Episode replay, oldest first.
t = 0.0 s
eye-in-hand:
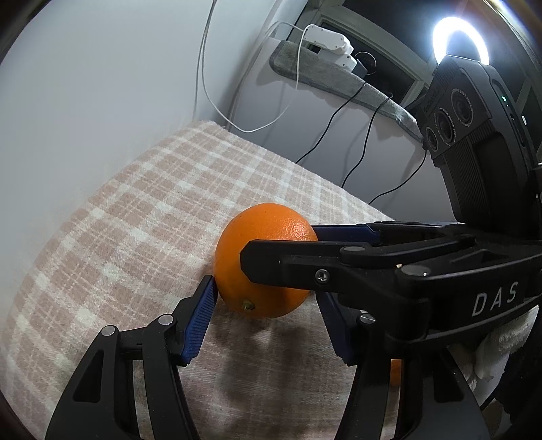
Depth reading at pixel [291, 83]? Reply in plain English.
Measured from the camera, pixel [291, 83] is 386 mm away.

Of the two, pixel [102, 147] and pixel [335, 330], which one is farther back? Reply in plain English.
Given pixel [102, 147] and pixel [335, 330], the farther one from the lens is pixel [102, 147].

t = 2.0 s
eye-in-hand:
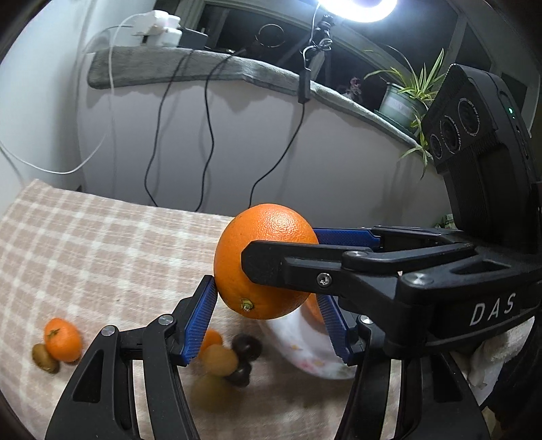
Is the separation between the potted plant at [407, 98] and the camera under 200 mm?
No

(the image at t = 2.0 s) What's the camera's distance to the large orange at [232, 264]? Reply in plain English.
The large orange at [232, 264] has a depth from the camera of 101 mm.

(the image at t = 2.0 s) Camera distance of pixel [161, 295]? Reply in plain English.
From the lens, pixel [161, 295] is about 167 mm away.

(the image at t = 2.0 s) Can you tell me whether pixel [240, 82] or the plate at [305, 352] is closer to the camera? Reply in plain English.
Between pixel [240, 82] and the plate at [305, 352], the one that comes first in depth is the plate at [305, 352].

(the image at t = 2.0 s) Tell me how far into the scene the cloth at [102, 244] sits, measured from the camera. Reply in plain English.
The distance from the camera to the cloth at [102, 244] is 173 mm.

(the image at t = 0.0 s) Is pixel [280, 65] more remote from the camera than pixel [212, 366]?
Yes

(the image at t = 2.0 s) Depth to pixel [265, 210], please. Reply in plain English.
The picture puts pixel [265, 210] at a depth of 120 mm.

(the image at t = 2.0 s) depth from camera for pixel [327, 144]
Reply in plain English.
Pixel [327, 144] appears at a camera distance of 404 mm.

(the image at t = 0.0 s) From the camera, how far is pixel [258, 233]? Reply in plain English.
The z-distance from the camera to pixel [258, 233] is 107 mm.

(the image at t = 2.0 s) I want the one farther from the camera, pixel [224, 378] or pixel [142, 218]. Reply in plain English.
Comparing pixel [224, 378] with pixel [142, 218], the object at greater depth is pixel [142, 218].

